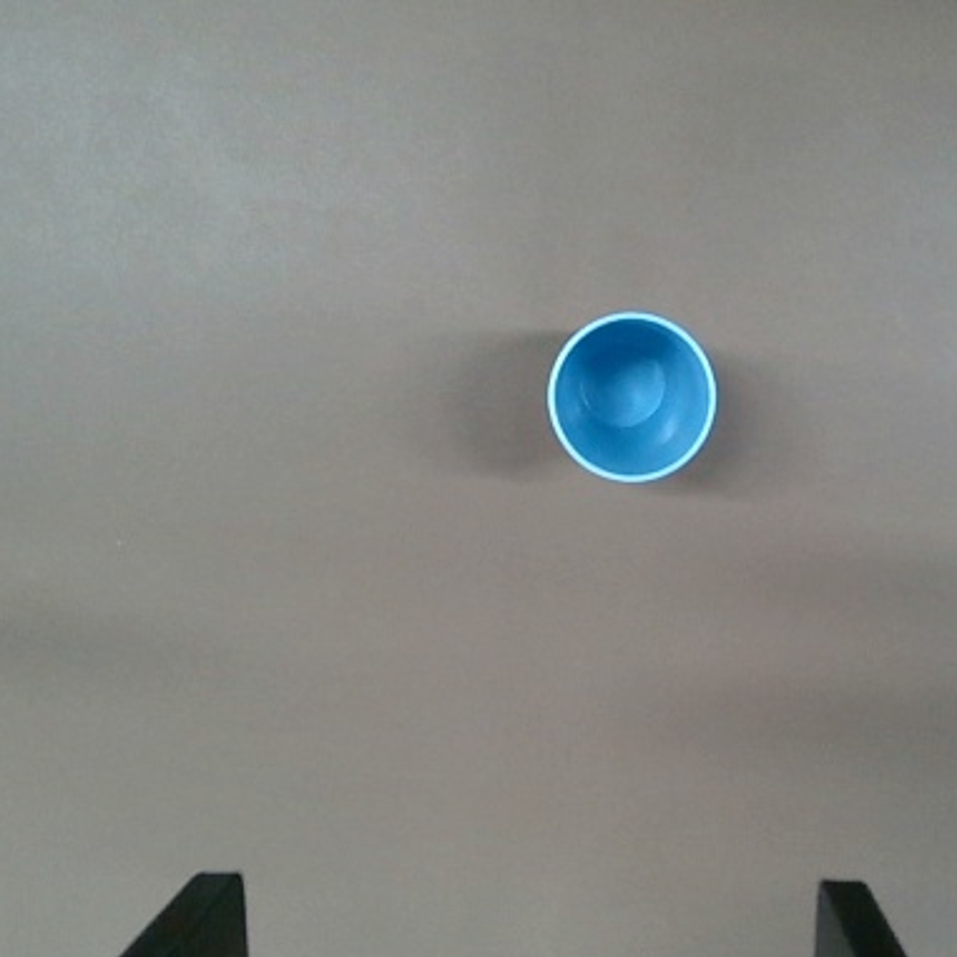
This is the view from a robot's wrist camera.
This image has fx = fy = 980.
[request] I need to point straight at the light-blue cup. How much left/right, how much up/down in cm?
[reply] right: 3.2 centimetres, then up: 10.8 centimetres
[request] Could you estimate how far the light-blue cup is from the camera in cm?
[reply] about 55.6 centimetres
